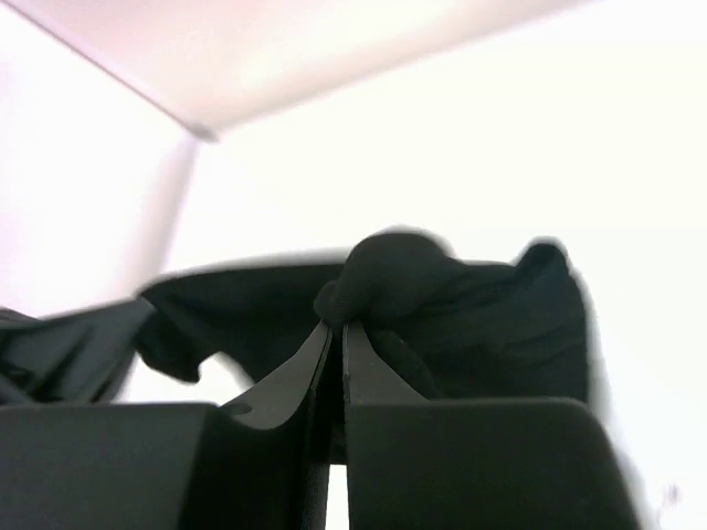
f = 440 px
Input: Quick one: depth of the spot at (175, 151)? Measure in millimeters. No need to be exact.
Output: 866 millimeters
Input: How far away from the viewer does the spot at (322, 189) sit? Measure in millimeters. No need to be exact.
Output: 609 millimeters
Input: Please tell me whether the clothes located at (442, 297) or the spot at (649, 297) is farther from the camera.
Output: The spot at (649, 297)
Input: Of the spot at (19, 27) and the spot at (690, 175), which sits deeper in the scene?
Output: The spot at (19, 27)
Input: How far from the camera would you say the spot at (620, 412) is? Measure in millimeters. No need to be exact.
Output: 319 millimeters
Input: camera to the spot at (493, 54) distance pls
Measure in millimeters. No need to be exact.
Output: 512 millimeters
